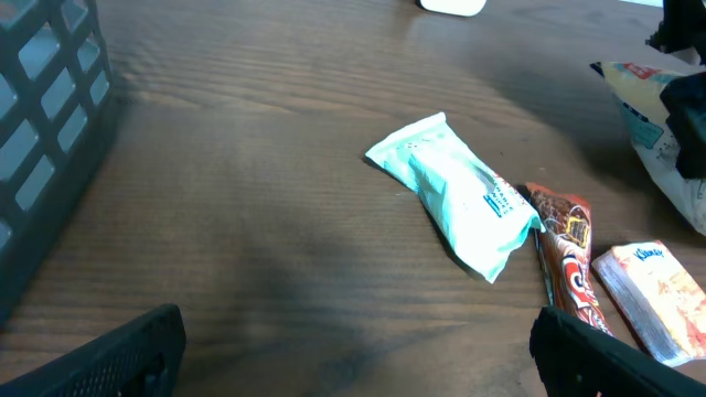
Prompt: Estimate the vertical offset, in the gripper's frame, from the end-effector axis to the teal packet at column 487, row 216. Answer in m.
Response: Shift 0.04 m down.

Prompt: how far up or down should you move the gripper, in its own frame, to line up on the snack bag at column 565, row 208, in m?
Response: Move 0.05 m down.

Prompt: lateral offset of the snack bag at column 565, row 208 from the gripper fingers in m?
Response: It's 0.15 m right.

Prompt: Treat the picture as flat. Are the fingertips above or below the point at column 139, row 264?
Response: The fingertips appear below the point at column 139, row 264 in the picture.

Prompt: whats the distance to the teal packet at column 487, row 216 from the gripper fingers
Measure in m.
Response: Close to 0.16 m.

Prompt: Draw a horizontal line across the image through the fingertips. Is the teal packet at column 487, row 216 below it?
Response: No.

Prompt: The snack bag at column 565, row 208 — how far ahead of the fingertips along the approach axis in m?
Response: Around 0.16 m to go.

